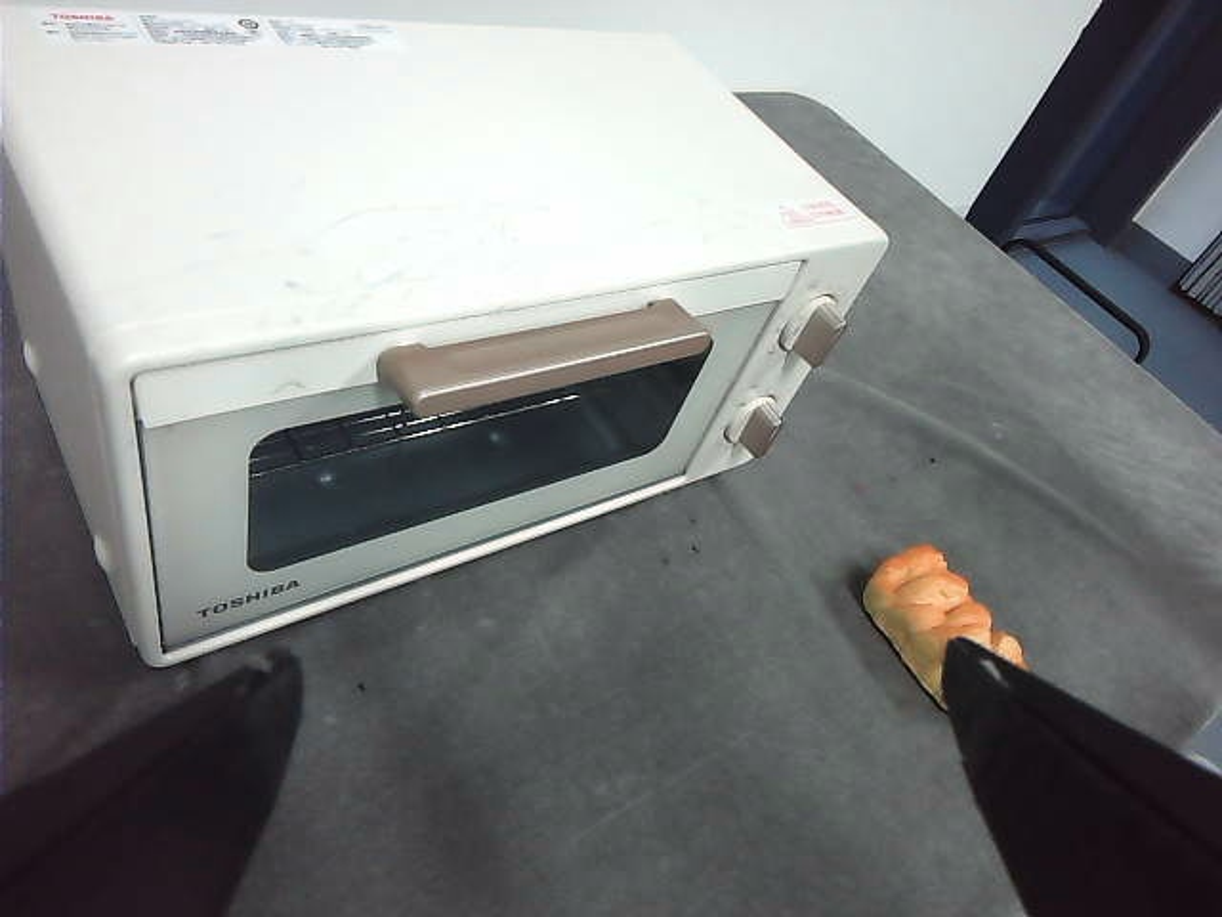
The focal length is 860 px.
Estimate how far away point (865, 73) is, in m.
1.16
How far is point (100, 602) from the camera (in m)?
0.40
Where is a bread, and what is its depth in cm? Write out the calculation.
Pixel: (932, 606)
Edges: (900, 656), (974, 597)
Apparent size = sqrt((974 - 900)^2 + (656 - 597)^2) = 95 px
Actual size ≈ 5.6 cm
Depth = focal length * actual size / apparent size = 860 * 5.6 / 95 = 50.7 cm
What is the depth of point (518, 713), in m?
0.43
